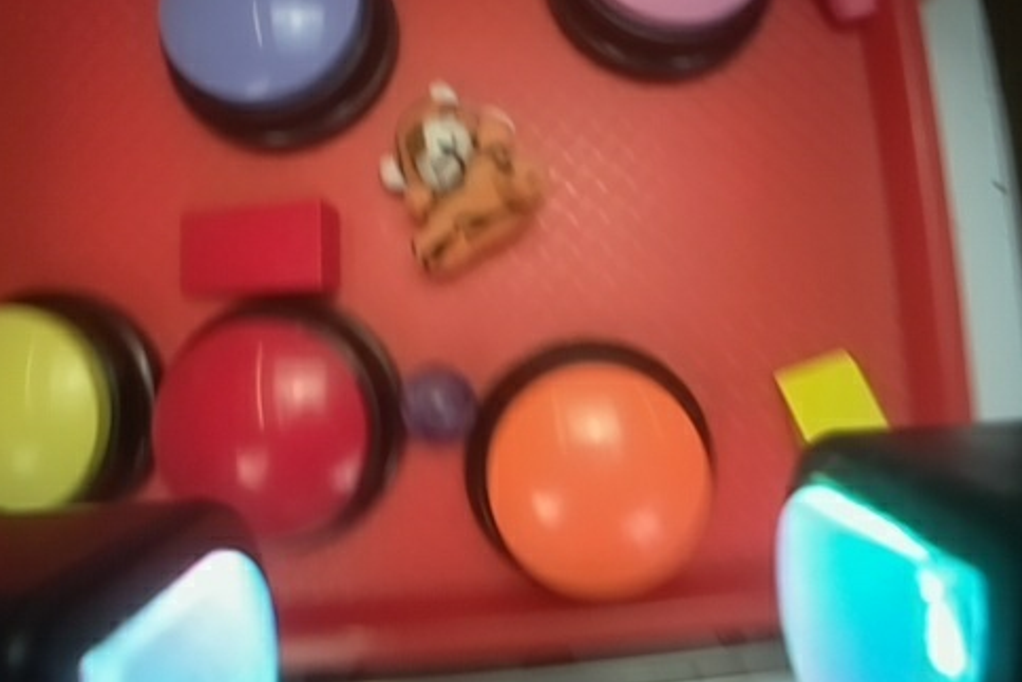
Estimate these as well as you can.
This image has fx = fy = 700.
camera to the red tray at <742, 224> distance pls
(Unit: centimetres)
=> It's roughly 25.4 centimetres from the lens.
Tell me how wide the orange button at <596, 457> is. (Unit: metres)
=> Just about 0.071 metres.
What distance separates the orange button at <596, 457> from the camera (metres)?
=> It's 0.213 metres away.
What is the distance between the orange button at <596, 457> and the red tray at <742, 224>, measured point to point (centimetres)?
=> roughly 10.3 centimetres
